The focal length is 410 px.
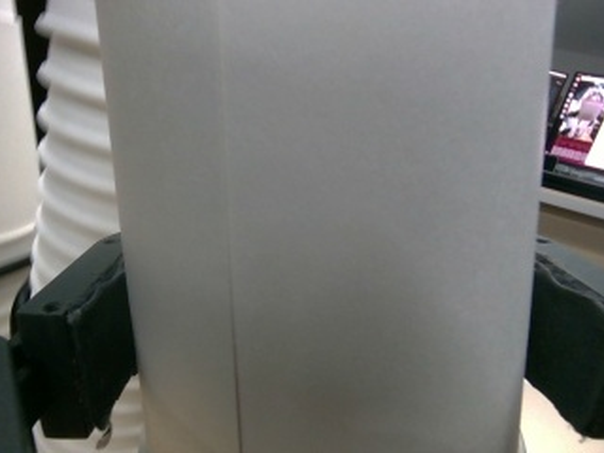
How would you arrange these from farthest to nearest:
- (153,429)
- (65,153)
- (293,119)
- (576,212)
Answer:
1. (576,212)
2. (65,153)
3. (153,429)
4. (293,119)

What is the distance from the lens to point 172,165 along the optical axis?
56mm

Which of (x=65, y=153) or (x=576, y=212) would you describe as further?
(x=576, y=212)

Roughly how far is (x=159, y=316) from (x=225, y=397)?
1.6 centimetres

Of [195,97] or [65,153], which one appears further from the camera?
[65,153]

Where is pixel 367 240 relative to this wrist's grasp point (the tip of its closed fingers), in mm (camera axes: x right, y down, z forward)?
(4, -5, -58)

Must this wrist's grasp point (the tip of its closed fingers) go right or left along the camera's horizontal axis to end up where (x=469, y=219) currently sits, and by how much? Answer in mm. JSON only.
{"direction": "right", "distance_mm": 18}

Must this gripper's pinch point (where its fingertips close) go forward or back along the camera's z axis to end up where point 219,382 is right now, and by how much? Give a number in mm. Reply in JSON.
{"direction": "back", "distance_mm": 50}

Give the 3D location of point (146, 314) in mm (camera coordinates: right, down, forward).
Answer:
(-26, 15, 68)

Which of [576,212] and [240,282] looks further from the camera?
[576,212]

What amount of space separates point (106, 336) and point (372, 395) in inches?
1.78

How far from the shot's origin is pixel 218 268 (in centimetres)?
5.7

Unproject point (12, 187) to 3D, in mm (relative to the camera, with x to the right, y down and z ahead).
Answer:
(-140, -19, 192)

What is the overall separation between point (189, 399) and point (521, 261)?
0.056m

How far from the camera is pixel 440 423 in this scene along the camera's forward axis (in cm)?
6.4

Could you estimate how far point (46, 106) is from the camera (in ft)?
0.443

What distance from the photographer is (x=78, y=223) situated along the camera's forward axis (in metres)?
0.137

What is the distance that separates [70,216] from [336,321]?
11.8 centimetres

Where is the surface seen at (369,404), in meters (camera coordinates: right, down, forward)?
(0.010, 0.027, 0.061)

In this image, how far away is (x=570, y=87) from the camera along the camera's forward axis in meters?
1.709

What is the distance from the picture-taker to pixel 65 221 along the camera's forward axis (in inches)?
5.52

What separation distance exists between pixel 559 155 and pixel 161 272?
6.762 feet

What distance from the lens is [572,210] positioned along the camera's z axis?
1441mm

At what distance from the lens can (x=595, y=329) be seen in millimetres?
66

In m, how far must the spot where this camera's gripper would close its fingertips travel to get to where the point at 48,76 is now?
0.104

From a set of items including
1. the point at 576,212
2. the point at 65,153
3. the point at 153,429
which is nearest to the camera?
the point at 153,429
